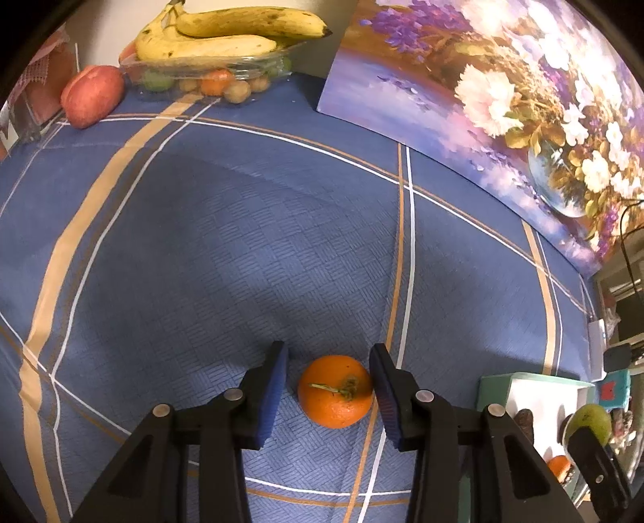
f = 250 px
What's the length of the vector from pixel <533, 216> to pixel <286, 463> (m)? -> 0.384
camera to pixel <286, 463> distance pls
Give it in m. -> 0.102
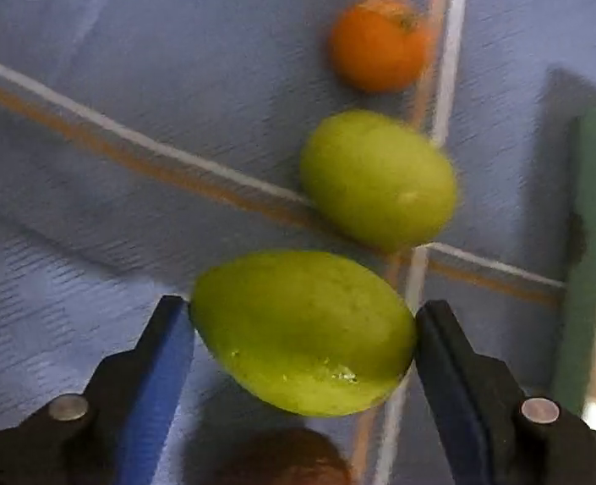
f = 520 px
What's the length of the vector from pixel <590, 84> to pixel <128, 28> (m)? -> 0.222
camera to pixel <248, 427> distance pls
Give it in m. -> 0.157
